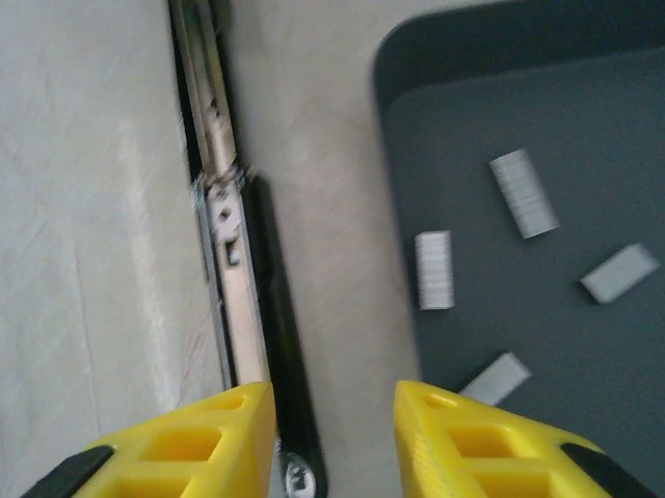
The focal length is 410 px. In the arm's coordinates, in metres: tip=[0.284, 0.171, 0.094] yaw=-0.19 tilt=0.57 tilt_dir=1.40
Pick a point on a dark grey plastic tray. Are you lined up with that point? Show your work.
Dark grey plastic tray: pixel (559, 80)
Spot straight below the gripper: (335, 353)
Gap right in the picture: about 0.101 m
Gap up in the picture: about 0.119 m
Picture right, in the arm's axes = (cos(yaw), sin(yaw)) = (cos(-0.19), sin(-0.19)) = (0.982, -0.189)
Picture up, in the arm's axes = (-sin(yaw), cos(yaw)) = (0.189, 0.982)
Move = gap right * picture right + gap up * picture up = 0.101 * (0.982, -0.189) + 0.119 * (0.189, 0.982) = (0.122, 0.098) m
Goal = tip + move = (0.284, 0.171) + (0.122, 0.098) = (0.406, 0.269) m
Distance to move = sqrt(0.122^2 + 0.098^2) = 0.156 m
Lined up (within 0.02 m)? 0.156 >= 0.02, so no
